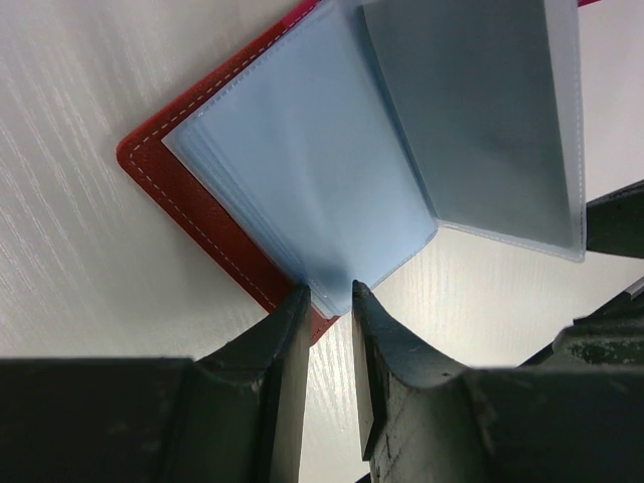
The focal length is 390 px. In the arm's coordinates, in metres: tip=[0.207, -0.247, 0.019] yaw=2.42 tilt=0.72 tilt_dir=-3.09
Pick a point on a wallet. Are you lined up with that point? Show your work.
Wallet: at (372, 125)
Going straight down, the gripper lands at: (326, 290)
Gap right in the image ≈ 0.017 m
Gap up in the image ≈ 0.061 m
Image right, in the arm's axes = (cos(yaw), sin(yaw)) = (cos(2.42), sin(2.42)) = (-0.751, 0.661)
Image up, in the arm's axes = (-sin(yaw), cos(yaw)) = (-0.661, -0.751)
Move = gap right · image right + gap up · image up = 0.017 · (-0.751, 0.661) + 0.061 · (-0.661, -0.751) = (-0.053, -0.035) m
Target = tip + move = (0.207, -0.247) + (-0.053, -0.035) = (0.154, -0.282) m
Length of the move = √((-0.053)² + (-0.035)²) = 0.064 m
Lined up (within 0.02 m)? 0.064 ≥ 0.02, so no
